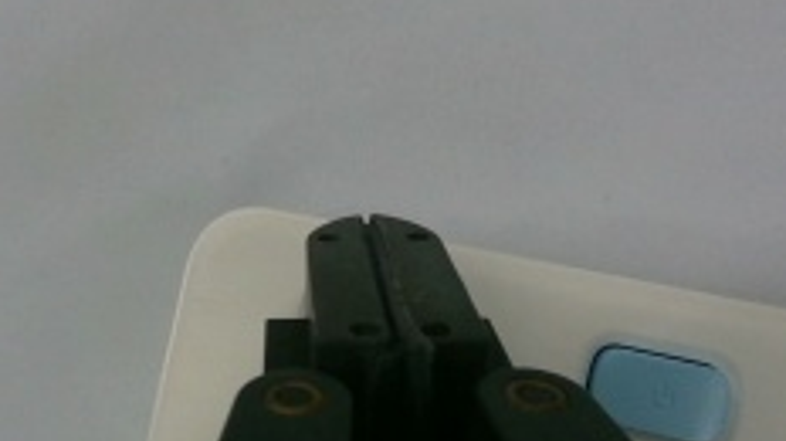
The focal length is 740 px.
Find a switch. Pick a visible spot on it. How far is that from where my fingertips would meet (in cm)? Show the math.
Where the fingertips would meet: at (371, 276), depth: about 11.4 cm
Switch: at (665, 391), depth: about 10.2 cm
Forward = object depth - fingertip depth = 10.2 - 11.4 = -1.2 cm
Right of the fingertips: about 4.0 cm
Down from the fingertips: about 1.5 cm
Distance = sqrt(forward^2 + right^2 + down^2) = sqrt((-1.2)^2 + 4.0^2 + 1.5^2) = 4.4 cm
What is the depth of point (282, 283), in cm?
11.8
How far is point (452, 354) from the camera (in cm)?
7.6
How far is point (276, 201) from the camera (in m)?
0.15
